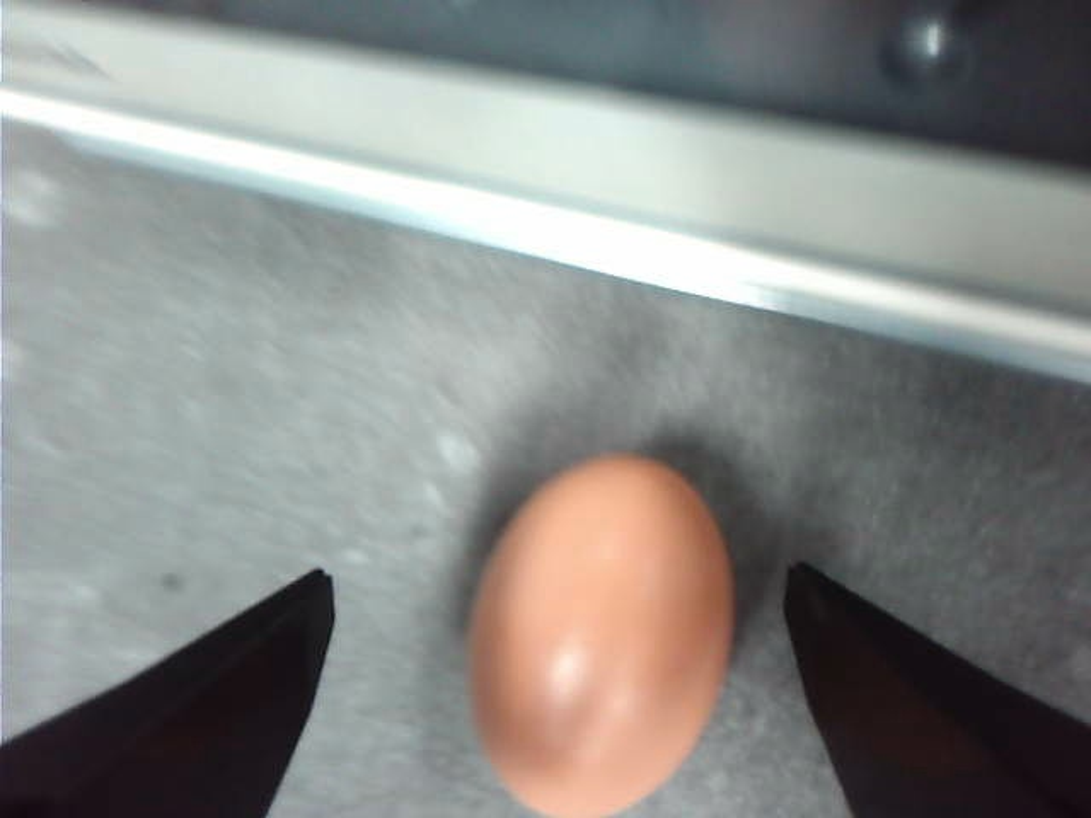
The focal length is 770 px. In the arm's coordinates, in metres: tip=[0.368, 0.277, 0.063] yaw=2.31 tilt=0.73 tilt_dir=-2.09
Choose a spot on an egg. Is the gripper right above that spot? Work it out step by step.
Egg: pixel (600, 636)
Where the gripper would land: (565, 591)
Gap right in the image ≈ 0.005 m
Gap up in the image ≈ -0.007 m
Image right, in the arm's axes = (cos(yaw), sin(yaw)) = (cos(2.31), sin(2.31)) = (-0.674, 0.739)
Image up, in the arm's axes = (-sin(yaw), cos(yaw)) = (-0.739, -0.674)
Move = gap right * image right + gap up * image up = 0.005 * (-0.674, 0.739) + (-0.007) * (-0.739, -0.674) = (0.002, 0.008) m
New position = tip + move = (0.368, 0.277) + (0.002, 0.008) = (0.370, 0.285) m
Distance to move = sqrt(0.002^2 + 0.008^2) = 0.008 m
Lined up (within 0.02 m)? 0.008 < 0.02, so yes
